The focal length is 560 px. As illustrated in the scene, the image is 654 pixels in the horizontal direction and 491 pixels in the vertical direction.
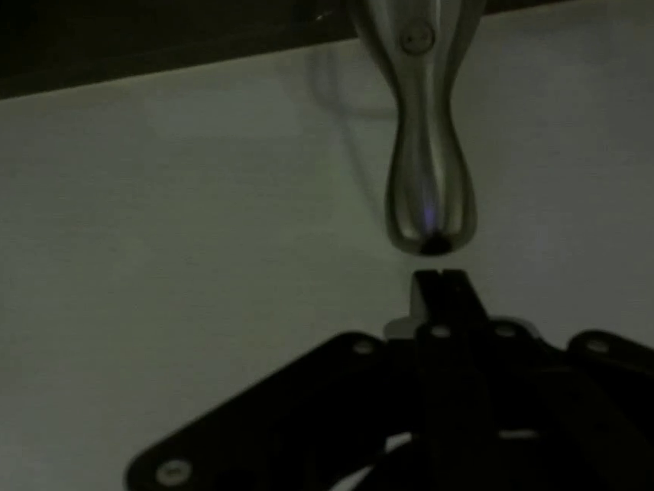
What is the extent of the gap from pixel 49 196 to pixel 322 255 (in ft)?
0.60

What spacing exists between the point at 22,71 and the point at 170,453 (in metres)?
0.35

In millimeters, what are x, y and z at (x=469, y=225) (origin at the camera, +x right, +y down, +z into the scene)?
(41, -6, 160)

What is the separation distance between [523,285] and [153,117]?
9.43 inches

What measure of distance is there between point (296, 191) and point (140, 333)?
126mm

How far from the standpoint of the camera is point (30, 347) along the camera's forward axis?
1.151 ft

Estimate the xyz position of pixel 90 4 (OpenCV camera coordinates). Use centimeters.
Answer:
(-14.5, -14.8, 35.3)

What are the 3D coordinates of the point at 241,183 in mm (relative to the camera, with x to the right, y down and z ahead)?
(-50, -36, 332)

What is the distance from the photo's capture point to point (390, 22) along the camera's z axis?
0.607 feet

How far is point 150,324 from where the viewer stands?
335mm

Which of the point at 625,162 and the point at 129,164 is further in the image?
the point at 129,164

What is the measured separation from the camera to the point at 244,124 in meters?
0.34

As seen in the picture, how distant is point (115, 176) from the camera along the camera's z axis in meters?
0.35

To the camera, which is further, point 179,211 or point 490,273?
point 179,211

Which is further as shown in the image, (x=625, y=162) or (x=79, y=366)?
(x=79, y=366)

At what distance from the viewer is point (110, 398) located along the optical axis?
0.34 m

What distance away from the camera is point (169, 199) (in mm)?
342

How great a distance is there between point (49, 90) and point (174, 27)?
99 mm

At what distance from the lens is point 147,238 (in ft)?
1.12

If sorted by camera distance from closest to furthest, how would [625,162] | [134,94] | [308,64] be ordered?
[625,162] < [308,64] < [134,94]

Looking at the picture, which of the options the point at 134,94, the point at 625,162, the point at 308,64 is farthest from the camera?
the point at 134,94

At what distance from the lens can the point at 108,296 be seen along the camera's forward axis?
0.34 metres

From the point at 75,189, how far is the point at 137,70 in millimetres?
84
